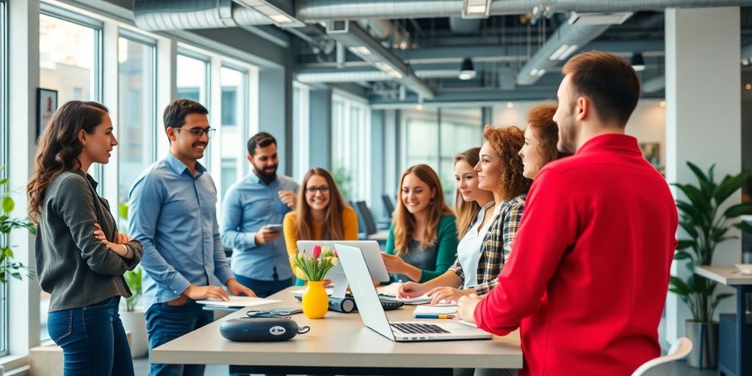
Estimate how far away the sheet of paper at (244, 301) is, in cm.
319.5
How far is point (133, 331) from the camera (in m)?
6.152
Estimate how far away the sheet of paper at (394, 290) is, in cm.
341.0
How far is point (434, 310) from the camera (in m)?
2.914
